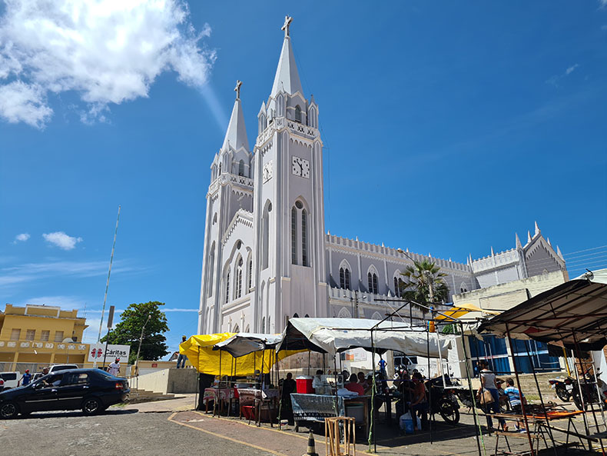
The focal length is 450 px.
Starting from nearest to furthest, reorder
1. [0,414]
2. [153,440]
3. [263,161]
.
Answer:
[153,440] → [0,414] → [263,161]

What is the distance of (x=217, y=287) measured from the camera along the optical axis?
39719 mm

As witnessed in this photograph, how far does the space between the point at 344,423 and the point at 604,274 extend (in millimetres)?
4421

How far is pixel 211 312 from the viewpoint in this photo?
130ft

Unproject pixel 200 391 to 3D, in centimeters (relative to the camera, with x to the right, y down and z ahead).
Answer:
(-374, 595, 1630)

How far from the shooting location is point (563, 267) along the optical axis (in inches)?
1880

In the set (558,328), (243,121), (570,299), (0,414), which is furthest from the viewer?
(243,121)

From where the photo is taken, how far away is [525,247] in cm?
4600

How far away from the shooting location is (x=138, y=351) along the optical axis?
41.7 metres

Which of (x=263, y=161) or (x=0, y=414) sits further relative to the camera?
(x=263, y=161)

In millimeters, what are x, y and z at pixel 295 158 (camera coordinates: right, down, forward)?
(-630, -5401, 34875)

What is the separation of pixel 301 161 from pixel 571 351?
25.3m

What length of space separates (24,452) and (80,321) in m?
40.0

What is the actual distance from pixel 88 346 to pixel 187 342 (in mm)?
26838

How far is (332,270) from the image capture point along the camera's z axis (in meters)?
39.8

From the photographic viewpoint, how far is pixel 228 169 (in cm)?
4328

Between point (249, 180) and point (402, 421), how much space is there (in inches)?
1410

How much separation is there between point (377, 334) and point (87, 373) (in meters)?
10.4

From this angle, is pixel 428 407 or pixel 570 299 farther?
pixel 428 407

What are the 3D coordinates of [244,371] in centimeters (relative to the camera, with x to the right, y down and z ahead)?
(-208, 510, 1584)

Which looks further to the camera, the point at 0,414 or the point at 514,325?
the point at 0,414

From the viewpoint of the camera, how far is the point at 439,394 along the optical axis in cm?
1180

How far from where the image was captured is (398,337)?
10.8 meters
